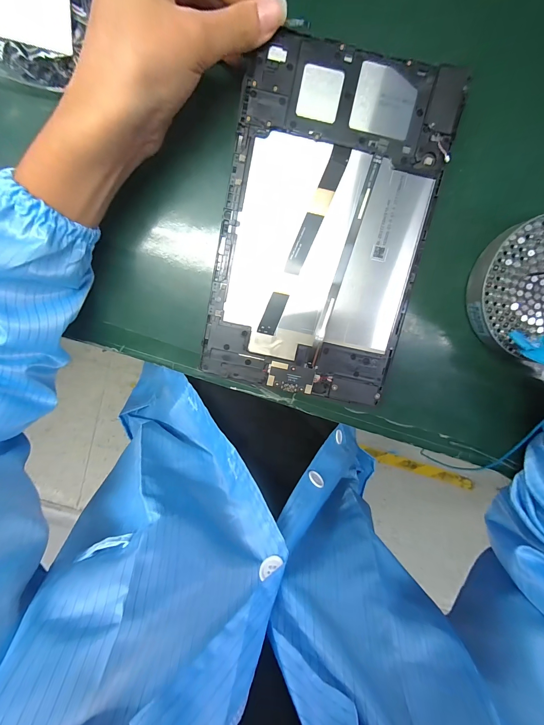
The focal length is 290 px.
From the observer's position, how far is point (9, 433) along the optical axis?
0.711ft

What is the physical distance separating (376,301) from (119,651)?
262mm

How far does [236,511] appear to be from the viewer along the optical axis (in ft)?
0.873

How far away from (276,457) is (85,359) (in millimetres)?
954

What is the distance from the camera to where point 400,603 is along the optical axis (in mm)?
225

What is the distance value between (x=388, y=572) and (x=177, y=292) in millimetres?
301

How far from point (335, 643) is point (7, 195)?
341 millimetres

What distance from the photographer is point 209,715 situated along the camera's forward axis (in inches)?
5.24

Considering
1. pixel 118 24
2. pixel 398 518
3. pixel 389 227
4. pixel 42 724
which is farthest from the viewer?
pixel 398 518

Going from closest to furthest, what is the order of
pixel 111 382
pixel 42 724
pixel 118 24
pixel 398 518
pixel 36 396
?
pixel 42 724
pixel 118 24
pixel 36 396
pixel 111 382
pixel 398 518

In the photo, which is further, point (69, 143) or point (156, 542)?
point (156, 542)

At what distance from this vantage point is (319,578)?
22.4cm

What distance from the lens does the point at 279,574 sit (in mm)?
204

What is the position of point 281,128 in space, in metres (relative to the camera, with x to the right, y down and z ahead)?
(0.007, -0.163, 0.201)

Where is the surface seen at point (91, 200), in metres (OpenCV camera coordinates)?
(-0.122, -0.110, 0.195)

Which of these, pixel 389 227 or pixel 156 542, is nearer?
pixel 156 542

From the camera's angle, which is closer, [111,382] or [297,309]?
[297,309]

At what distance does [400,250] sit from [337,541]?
254 millimetres

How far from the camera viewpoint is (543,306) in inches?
9.28

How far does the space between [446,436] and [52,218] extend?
1.161 feet

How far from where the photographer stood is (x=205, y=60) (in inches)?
6.94

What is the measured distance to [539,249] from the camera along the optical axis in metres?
0.228

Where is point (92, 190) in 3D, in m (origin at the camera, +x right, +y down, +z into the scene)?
(-0.118, -0.113, 0.190)
